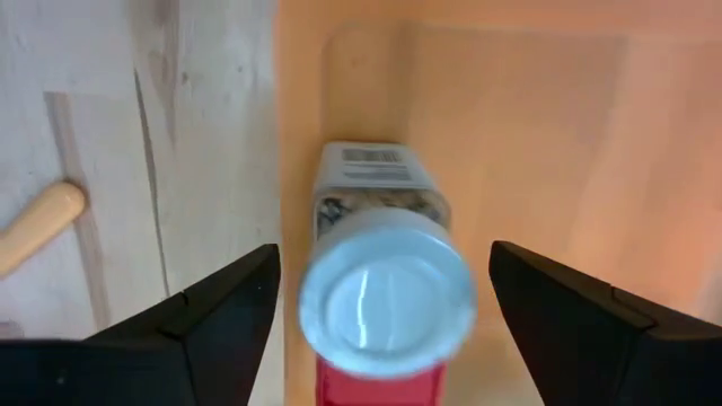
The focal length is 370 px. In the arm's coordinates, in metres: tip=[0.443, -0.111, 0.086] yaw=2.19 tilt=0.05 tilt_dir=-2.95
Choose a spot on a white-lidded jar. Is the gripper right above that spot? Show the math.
White-lidded jar: at (387, 294)
Spot straight below the gripper: (394, 262)
Error right in the picture: about -0.004 m
Error up in the picture: about 0.002 m
Picture right, in the arm's axes = (cos(yaw), sin(yaw)) = (cos(2.19), sin(2.19)) = (-0.580, 0.814)
Picture up, in the arm's axes = (-sin(yaw), cos(yaw)) = (-0.814, -0.580)
Move = error right * picture right + error up * picture up = -0.004 * (-0.580, 0.814) + 0.002 * (-0.814, -0.580) = (0.001, -0.004) m
Target = tip + move = (0.443, -0.111) + (0.001, -0.004) = (0.444, -0.115) m
Length of the move = sqrt(0.001^2 + (-0.004)^2) = 0.004 m
Lined up (within 0.02 m)? 0.004 < 0.02, so yes
